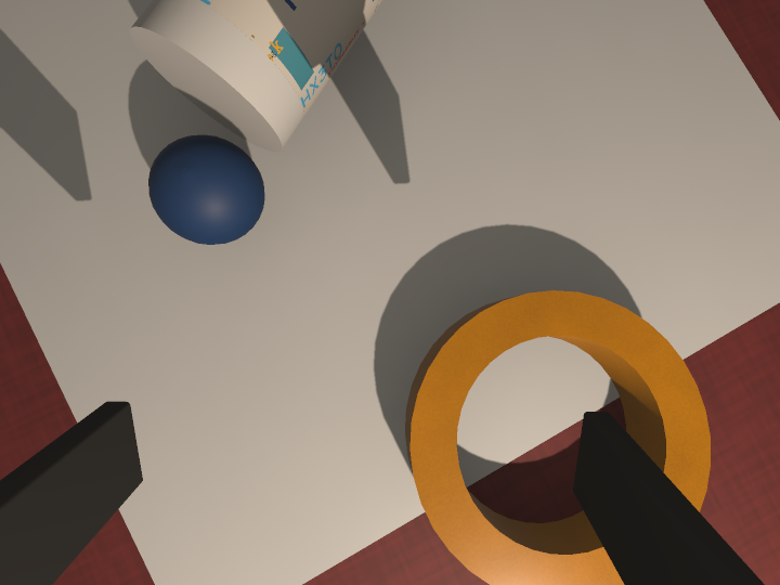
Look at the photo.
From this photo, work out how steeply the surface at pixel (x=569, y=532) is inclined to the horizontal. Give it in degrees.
90 deg
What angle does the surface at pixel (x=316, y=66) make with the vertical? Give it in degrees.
12 deg
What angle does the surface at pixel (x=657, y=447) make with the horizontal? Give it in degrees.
90 deg
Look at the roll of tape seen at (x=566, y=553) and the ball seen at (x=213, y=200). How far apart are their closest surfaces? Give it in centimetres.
8.4 centimetres
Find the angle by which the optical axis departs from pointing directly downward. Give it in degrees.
6 deg
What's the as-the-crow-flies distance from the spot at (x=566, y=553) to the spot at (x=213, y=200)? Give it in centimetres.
17.2 centimetres
